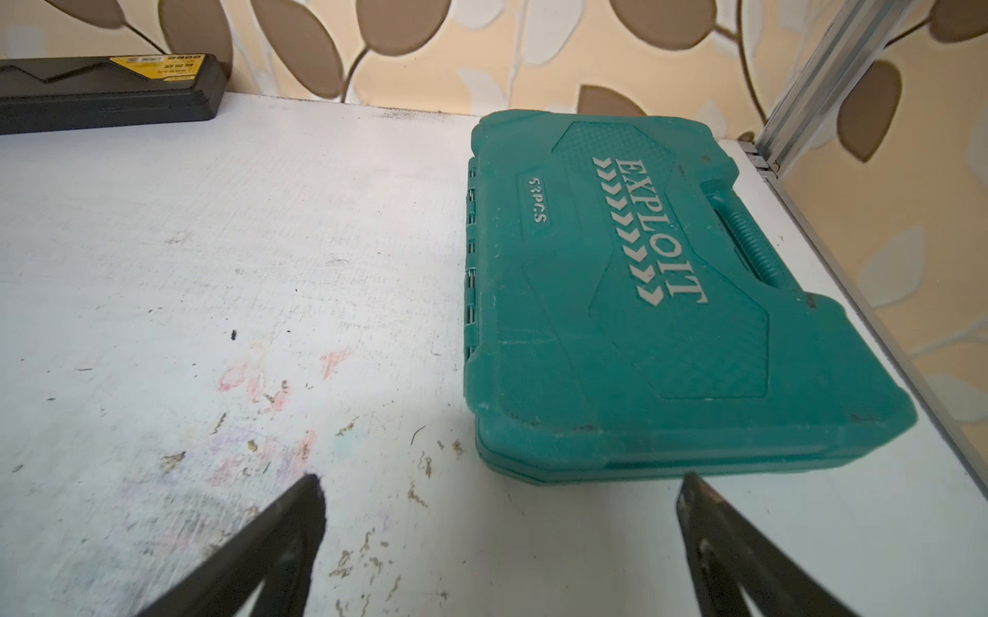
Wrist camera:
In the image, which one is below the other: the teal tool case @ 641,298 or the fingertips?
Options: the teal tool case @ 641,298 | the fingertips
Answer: the fingertips
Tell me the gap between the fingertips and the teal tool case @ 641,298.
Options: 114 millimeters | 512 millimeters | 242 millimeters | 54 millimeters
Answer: 114 millimeters
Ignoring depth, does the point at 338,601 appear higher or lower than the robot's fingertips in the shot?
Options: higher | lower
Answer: lower
